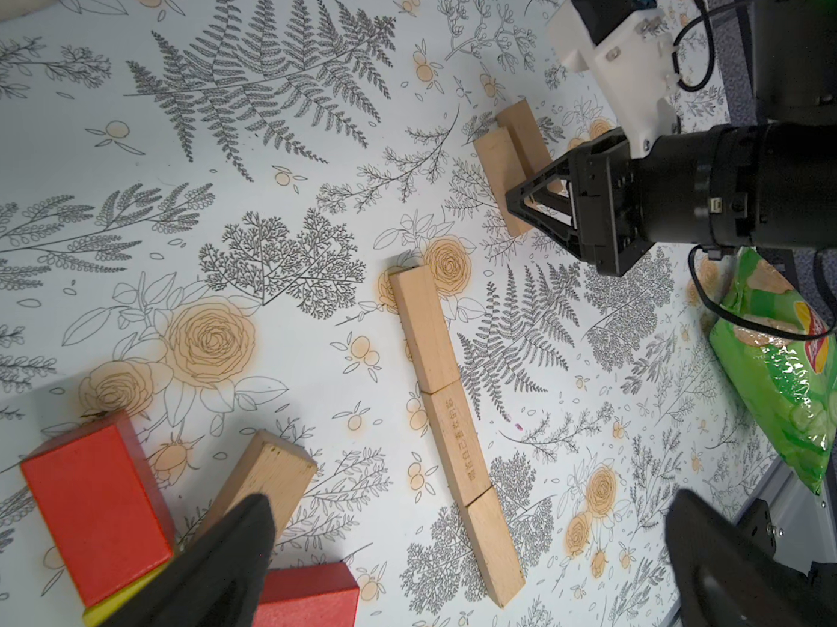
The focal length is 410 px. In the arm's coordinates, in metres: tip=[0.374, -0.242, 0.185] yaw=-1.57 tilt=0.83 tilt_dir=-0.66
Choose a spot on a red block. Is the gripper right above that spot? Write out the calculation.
Red block: pixel (91, 480)
Going straight down, the gripper lands at: (302, 415)
Offset right in the image ≈ -0.084 m
Offset up in the image ≈ -0.013 m
Image right, in the arm's axes = (cos(yaw), sin(yaw)) = (cos(-1.57), sin(-1.57)) = (0.001, -1.000)
Image up, in the arm's axes = (-sin(yaw), cos(yaw)) = (1.000, 0.001)
Move = offset right * image right + offset up * image up = -0.084 * (0.001, -1.000) + (-0.013) * (1.000, 0.001) = (-0.013, 0.084) m
Target = tip + move = (0.374, -0.242) + (-0.013, 0.084) = (0.361, -0.158) m
Distance to move = sqrt((-0.013)^2 + 0.084^2) = 0.085 m
Lined up (within 0.02 m)? 0.085 >= 0.02, so no
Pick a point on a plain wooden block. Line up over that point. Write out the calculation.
Plain wooden block: pixel (415, 290)
Going straight down, the gripper lands at: (302, 415)
Offset right in the image ≈ 0.061 m
Offset up in the image ≈ 0.069 m
Image right, in the arm's axes = (cos(yaw), sin(yaw)) = (cos(-1.57), sin(-1.57)) = (0.001, -1.000)
Image up, in the arm's axes = (-sin(yaw), cos(yaw)) = (1.000, 0.001)
Move = offset right * image right + offset up * image up = 0.061 * (0.001, -1.000) + 0.069 * (1.000, 0.001) = (0.069, -0.061) m
Target = tip + move = (0.374, -0.242) + (0.069, -0.061) = (0.443, -0.303) m
Distance to move = sqrt(0.069^2 + (-0.061)^2) = 0.092 m
Lined up before the move (within 0.02 m)? 0.092 >= 0.02, so no
